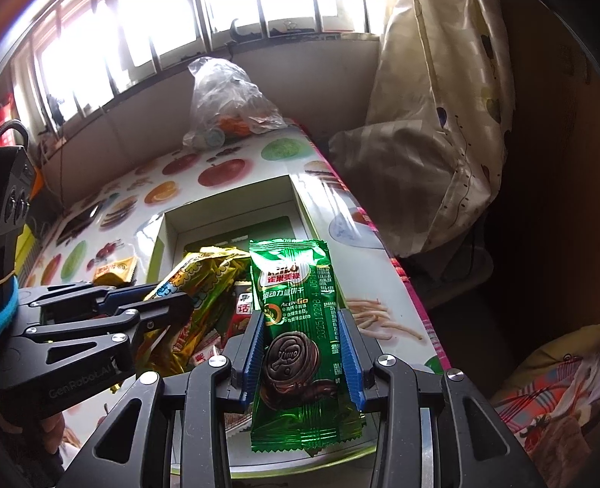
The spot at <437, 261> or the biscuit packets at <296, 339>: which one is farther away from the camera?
The spot at <437, 261>
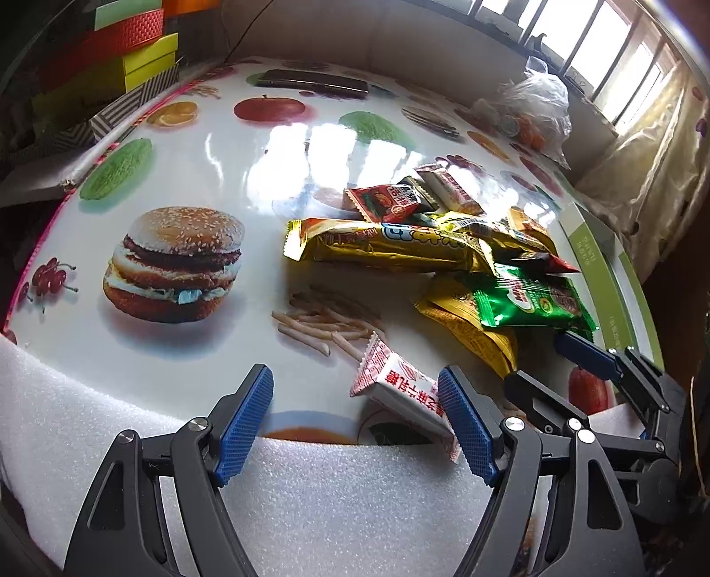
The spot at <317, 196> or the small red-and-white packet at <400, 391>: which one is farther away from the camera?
The spot at <317, 196>
